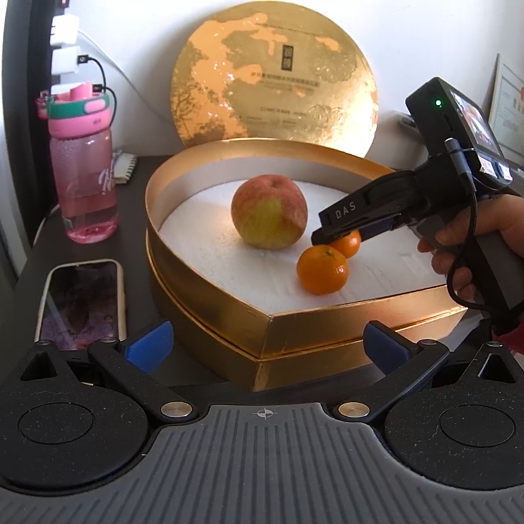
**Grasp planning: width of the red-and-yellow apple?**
about 0.076 m

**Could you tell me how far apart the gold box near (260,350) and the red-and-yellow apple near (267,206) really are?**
about 0.145 m

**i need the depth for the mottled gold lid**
about 0.411 m

